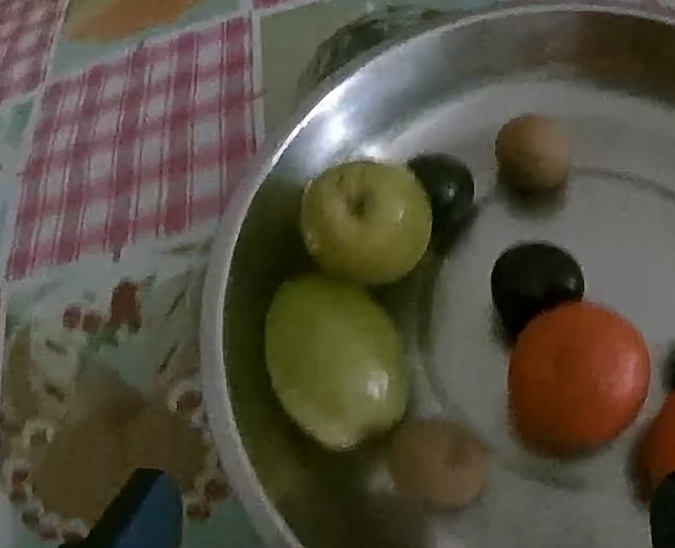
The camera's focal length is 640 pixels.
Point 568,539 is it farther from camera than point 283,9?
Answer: No
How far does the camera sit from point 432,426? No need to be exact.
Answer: 166 mm
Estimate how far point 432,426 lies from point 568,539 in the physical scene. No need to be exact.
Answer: 51 mm
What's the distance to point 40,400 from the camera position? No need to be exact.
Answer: 221 mm
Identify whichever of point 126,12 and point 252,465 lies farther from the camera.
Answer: Point 126,12
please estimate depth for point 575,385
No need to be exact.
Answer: 149 mm
